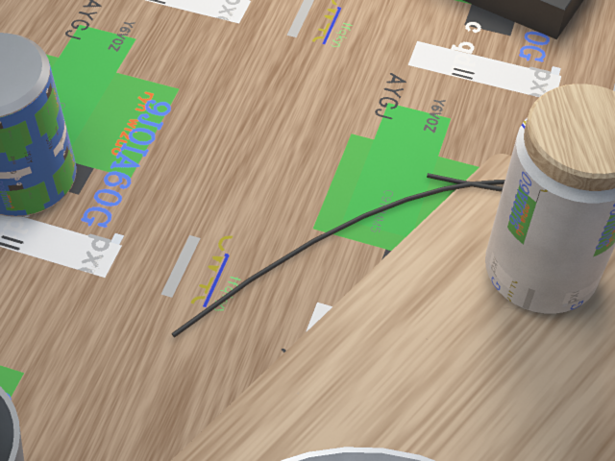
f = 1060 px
How much larger is the depth of the spot at pixel (99,146) than that of the spot at pixel (559,209)? Use a full sentence. The distance from the camera to the spot at pixel (99,146) minus the distance to the spot at pixel (559,209) comes out to 0.171m.
I need to know which of the jar at (557,203) and the spot at pixel (540,22) is farther from the camera. Use a full sentence. Out of the jar at (557,203) and the spot at pixel (540,22), the one further from the camera is the spot at pixel (540,22).
Which one is deeper in the image, the spot at pixel (487,252) or the spot at pixel (602,174)? Use a full sentence. Of the spot at pixel (602,174) and the spot at pixel (487,252), the more remote from the camera is the spot at pixel (487,252).
Report the depth value at the spot at pixel (571,85). Use a full sentence. Looking through the camera, the spot at pixel (571,85) is about 0.616m away.
What's the camera depth reading for the spot at pixel (565,240)? Use a full sentence. Along the camera's viewing axis, the spot at pixel (565,240) is 0.623m out.
Any idea how far the spot at pixel (559,209) is from the jar at (557,203)? Use a full sentence. A string stretched from the spot at pixel (559,209) to the jar at (557,203) would measure 0.005m.
